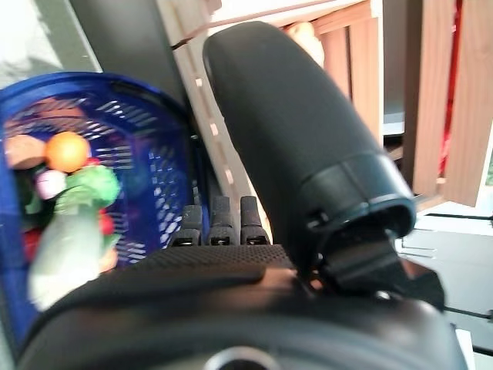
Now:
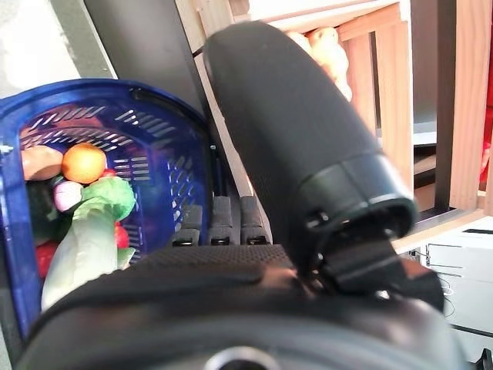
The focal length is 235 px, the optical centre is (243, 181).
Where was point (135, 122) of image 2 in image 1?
[118, 112]
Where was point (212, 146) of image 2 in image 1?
[193, 136]
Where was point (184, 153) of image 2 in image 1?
[166, 142]
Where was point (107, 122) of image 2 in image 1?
[89, 112]
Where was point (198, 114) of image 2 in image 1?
[178, 105]
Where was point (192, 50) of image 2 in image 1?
[172, 43]
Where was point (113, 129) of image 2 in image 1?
[95, 119]
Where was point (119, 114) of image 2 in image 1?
[100, 105]
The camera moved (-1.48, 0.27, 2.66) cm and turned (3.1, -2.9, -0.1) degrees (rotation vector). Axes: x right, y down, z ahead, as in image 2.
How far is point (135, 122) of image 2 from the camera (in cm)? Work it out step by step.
In image 1: (118, 112)
Lens distortion: small
Without the rotation = (118, 112) rotated by (-3.1, 2.9, 0.1) degrees = (135, 127)
Parallax in y = 127 - 122 = 5 px, too small to triangulate
Estimated depth ≈ 40.6 cm
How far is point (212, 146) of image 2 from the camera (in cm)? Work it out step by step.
In image 1: (193, 136)
Lens distortion: small
Without the rotation = (193, 136) rotated by (-3.1, 2.9, 0.1) degrees = (206, 149)
Parallax in x = 206 - 212 = -6 px, too small to triangulate
Estimated depth ≈ 42.4 cm
